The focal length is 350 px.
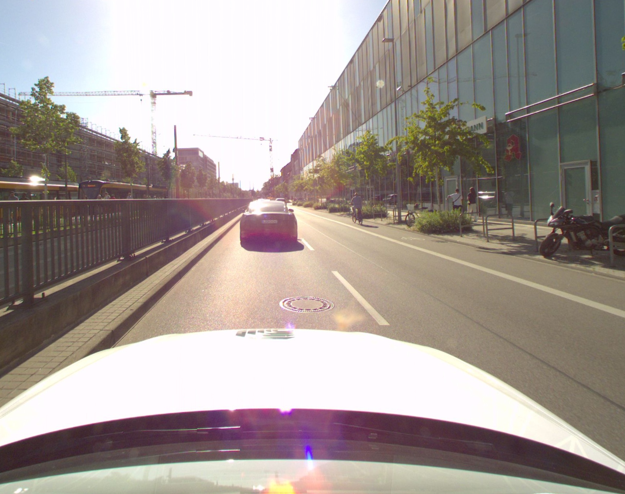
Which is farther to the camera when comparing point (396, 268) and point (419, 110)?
point (419, 110)

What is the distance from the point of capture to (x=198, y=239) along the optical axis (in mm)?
10763

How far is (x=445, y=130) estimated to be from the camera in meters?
14.0

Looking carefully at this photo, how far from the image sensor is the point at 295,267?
7455 mm

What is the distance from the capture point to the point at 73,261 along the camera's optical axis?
3.94 metres

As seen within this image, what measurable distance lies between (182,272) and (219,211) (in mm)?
11454

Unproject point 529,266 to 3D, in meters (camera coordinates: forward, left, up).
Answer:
(8.28, -4.44, -0.34)

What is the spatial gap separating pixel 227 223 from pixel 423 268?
12.5m

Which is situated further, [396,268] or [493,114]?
[493,114]

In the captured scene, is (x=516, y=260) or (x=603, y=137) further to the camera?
(x=603, y=137)

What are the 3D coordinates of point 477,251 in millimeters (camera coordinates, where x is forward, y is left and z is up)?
(10378, -4348, -53)

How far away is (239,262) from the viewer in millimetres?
8008

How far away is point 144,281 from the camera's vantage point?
5.43 m

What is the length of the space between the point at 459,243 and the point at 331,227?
674cm

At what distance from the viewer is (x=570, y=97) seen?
13592 millimetres

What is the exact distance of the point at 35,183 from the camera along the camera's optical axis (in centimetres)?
2359

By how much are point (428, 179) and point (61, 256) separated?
50.6ft

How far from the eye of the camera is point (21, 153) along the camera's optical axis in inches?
2410

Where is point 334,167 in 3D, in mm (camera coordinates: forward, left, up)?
(34614, -2056, 7793)

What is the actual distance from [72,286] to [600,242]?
35.7 ft

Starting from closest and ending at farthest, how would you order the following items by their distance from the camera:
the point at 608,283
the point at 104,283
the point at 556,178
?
the point at 104,283 → the point at 608,283 → the point at 556,178

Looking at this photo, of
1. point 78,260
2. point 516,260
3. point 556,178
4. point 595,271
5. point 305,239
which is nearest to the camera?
point 78,260

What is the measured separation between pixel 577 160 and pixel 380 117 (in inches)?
820
